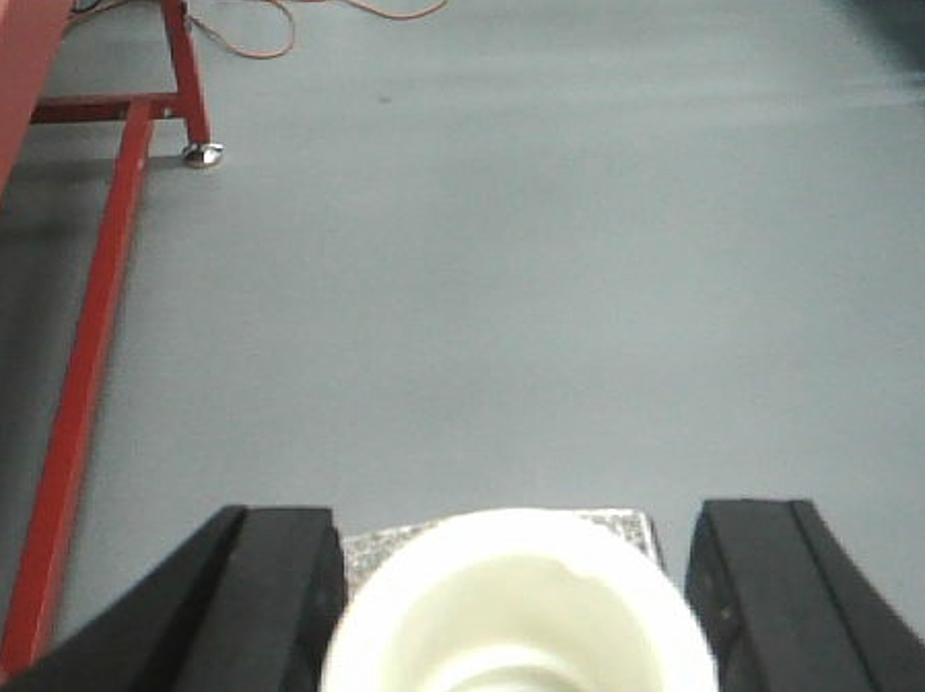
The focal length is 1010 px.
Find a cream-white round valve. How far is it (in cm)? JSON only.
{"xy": [520, 643], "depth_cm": 13.1}
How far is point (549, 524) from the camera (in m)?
0.13
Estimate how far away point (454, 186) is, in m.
1.98
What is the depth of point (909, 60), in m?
2.44
